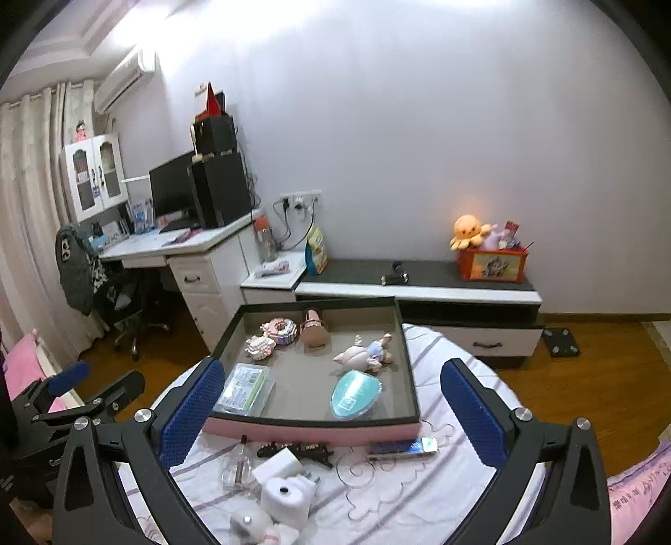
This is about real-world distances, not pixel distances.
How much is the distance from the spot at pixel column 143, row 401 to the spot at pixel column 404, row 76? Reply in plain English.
Going straight from the spot at pixel column 143, row 401 to the spot at pixel column 404, row 76 covers 224.0 centimetres.
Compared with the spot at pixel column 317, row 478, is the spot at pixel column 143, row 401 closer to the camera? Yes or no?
No.
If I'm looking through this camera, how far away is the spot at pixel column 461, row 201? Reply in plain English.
From the lens, the spot at pixel column 461, row 201 is about 113.6 centimetres away.
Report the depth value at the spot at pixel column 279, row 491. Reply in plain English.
The camera sees the spot at pixel column 279, row 491 at a depth of 18.0 centimetres.
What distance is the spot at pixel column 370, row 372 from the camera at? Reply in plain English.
From where the picture was taken, the spot at pixel column 370, row 372 is about 35.7 centimetres away.
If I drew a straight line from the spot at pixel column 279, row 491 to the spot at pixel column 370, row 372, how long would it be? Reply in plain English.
The vector from the spot at pixel column 279, row 491 to the spot at pixel column 370, row 372 has a length of 21.6 centimetres.
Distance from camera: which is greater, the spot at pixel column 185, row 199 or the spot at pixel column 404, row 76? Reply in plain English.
Between the spot at pixel column 404, row 76 and the spot at pixel column 185, row 199, the one that lies farther from the camera is the spot at pixel column 185, row 199.
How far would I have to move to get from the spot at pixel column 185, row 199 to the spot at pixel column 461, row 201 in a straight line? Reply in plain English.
The direct distance between the spot at pixel column 185, row 199 and the spot at pixel column 461, row 201 works out to 158.3 centimetres.
